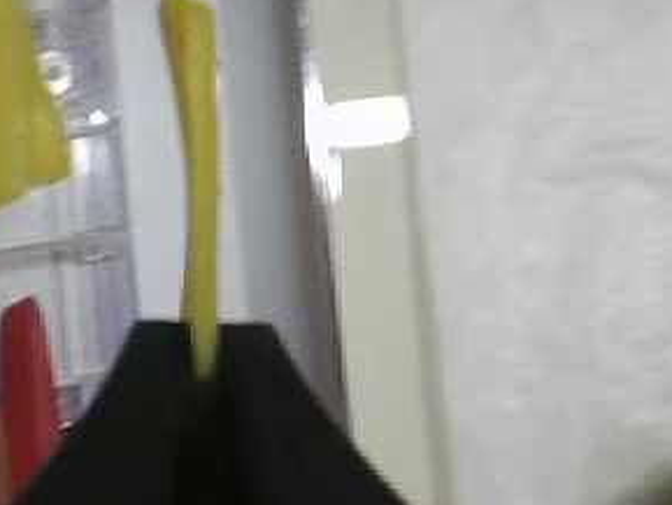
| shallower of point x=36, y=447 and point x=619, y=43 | Point x=36, y=447. |
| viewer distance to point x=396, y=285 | 14 in. |
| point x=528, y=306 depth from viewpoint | 14 in. |
